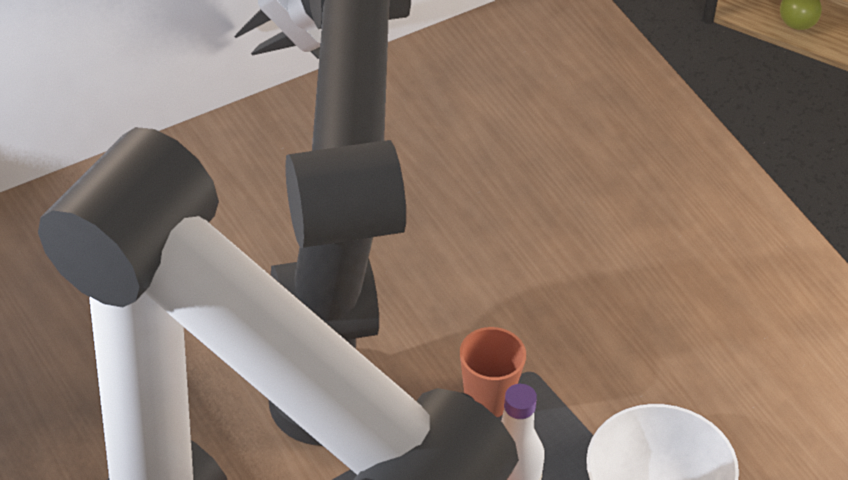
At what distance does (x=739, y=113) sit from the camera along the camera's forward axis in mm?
3969

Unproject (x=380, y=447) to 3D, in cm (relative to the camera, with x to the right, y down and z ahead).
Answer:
(-3.6, 17.0, 196.6)

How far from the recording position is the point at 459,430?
1.98m

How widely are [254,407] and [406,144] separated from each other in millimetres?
417

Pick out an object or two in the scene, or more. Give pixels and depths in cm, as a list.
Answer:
- cup (491, 365): 256.5 cm

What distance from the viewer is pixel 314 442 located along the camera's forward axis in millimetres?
2514

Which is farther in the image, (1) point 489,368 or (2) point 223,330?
(1) point 489,368

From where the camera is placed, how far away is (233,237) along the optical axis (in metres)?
2.70

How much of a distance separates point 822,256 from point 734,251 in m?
0.10

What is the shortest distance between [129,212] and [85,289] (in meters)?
0.10

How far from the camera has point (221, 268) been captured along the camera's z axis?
1.95m

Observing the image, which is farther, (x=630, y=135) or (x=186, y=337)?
(x=630, y=135)

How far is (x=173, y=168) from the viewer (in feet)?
6.38

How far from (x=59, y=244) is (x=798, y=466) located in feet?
3.07

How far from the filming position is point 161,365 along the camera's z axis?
6.780ft

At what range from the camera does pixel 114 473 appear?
220.5 cm

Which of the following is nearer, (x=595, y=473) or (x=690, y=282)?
(x=595, y=473)

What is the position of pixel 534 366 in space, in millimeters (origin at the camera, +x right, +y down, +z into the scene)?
(120, 137, 2604)
